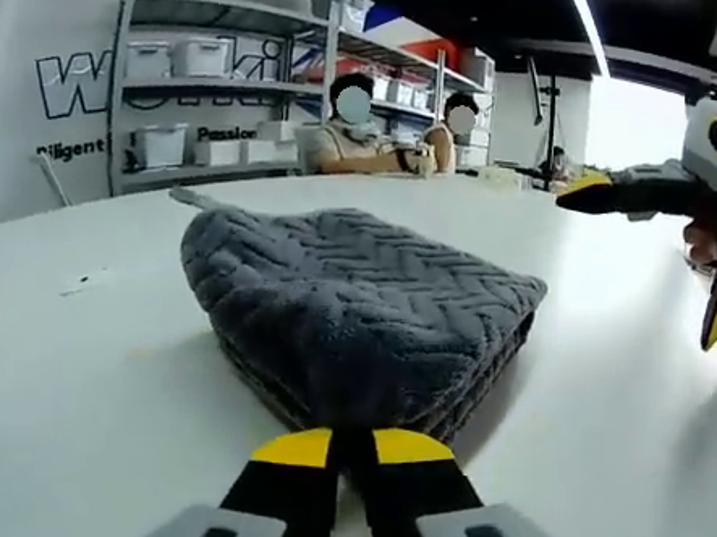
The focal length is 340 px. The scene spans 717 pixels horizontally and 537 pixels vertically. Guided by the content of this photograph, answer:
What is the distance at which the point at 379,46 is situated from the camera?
2590 mm

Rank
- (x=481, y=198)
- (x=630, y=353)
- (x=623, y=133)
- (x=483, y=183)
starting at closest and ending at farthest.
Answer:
(x=630, y=353)
(x=481, y=198)
(x=483, y=183)
(x=623, y=133)

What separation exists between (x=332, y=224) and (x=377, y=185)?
0.807 metres

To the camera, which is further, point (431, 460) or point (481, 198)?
point (481, 198)

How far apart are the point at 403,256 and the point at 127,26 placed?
2078mm

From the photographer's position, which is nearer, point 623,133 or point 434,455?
point 434,455

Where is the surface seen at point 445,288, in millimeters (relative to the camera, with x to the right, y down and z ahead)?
(49, 11, 190)

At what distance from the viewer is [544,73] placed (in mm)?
4084

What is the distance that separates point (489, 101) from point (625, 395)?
16.959 ft

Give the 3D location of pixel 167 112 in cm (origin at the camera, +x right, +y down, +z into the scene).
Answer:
(-144.7, -117.5, 209.6)

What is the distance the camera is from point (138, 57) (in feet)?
4.536

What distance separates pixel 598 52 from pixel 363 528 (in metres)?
4.815

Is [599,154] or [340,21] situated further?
[599,154]

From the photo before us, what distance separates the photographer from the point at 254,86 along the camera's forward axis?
1952 mm

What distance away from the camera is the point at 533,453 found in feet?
0.459

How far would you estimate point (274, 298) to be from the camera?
0.152 m

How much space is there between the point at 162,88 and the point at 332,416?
7.470 feet

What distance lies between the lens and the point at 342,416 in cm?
11.0

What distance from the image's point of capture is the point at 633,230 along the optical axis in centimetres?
82.9

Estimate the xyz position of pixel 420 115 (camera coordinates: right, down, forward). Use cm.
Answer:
(65.3, -164.6, 338.6)

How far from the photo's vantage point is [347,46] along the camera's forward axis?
2666 mm

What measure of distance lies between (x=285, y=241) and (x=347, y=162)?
4.316 feet

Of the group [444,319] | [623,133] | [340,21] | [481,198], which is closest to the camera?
[444,319]
